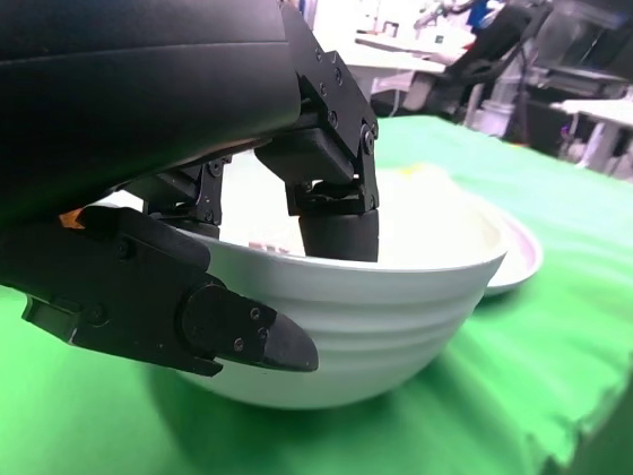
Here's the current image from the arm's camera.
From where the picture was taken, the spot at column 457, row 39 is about 279.9 cm away.
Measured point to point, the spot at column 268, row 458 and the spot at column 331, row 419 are 4.1 cm apart.
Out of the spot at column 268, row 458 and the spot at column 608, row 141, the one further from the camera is the spot at column 608, row 141.
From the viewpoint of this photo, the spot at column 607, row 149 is 176.4 cm away.
